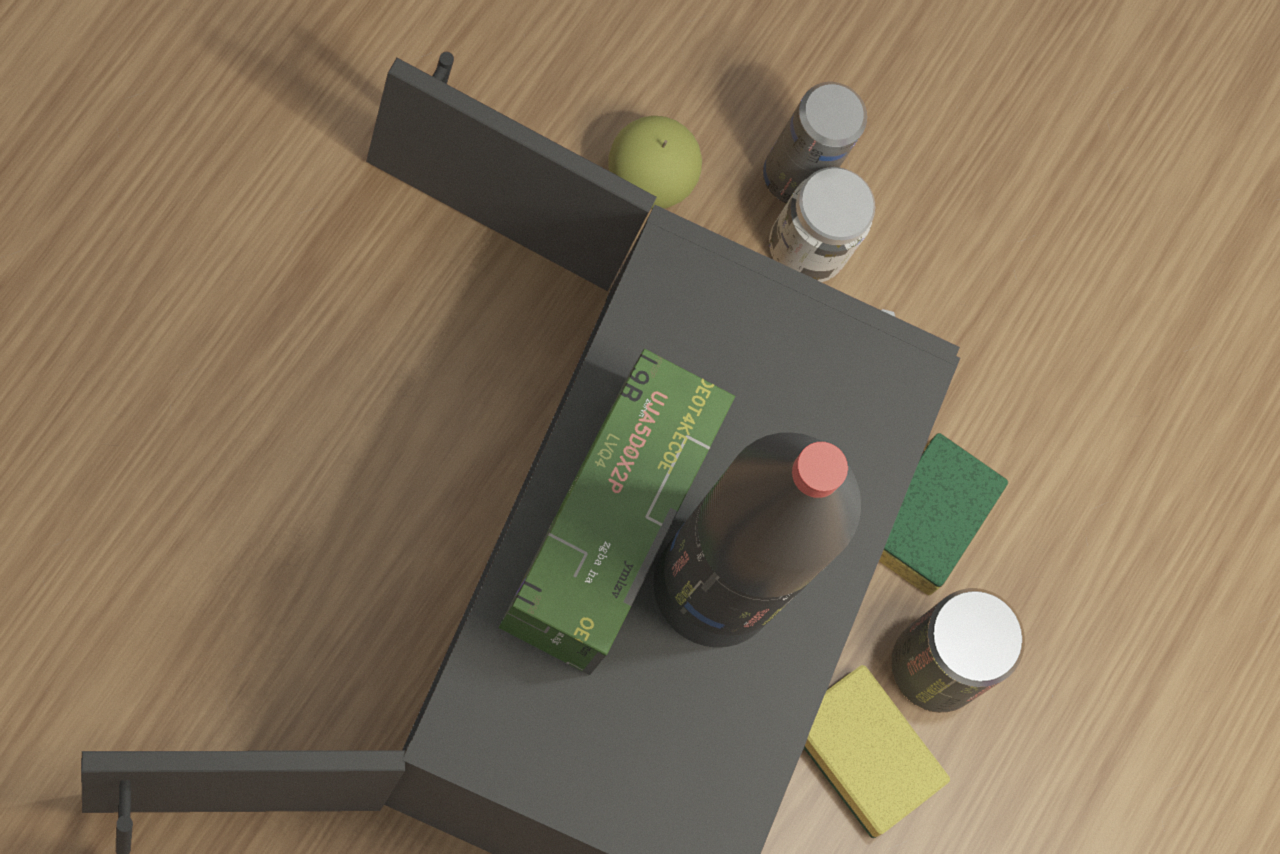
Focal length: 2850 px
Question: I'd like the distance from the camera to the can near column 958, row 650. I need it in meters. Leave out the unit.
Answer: 2.1

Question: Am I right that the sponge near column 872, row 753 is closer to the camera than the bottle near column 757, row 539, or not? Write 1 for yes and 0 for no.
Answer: 0

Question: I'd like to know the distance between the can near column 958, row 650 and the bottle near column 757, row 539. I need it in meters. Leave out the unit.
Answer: 0.4

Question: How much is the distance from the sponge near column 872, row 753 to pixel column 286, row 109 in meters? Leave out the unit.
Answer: 0.7

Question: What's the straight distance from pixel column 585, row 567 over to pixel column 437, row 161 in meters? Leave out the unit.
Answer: 0.4

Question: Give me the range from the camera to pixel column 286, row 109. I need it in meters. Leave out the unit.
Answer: 2.2

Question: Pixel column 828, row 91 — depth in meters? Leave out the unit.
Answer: 2.2

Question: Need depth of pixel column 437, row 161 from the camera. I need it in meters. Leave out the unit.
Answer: 2.1

